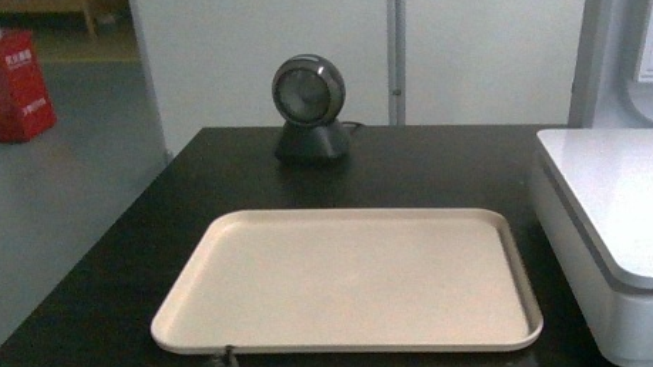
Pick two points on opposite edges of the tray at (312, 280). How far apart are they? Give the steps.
Actual size ≈ 30.4 cm
Edges: (175, 282), (526, 279)
Apparent size = √((526 − 175)² + (282 − 279)²) = 351 px
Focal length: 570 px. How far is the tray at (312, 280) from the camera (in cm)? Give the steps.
Distance from the camera = focal length × actual size / apparent size = 570 × 30.4 / 351 = 49.4 cm
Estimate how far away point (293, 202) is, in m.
0.65
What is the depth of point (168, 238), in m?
0.59
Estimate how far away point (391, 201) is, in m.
0.65
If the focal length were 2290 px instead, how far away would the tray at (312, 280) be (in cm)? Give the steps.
Distance from the camera = focal length × actual size / apparent size = 2290 × 30.4 / 351 = 198.3 cm
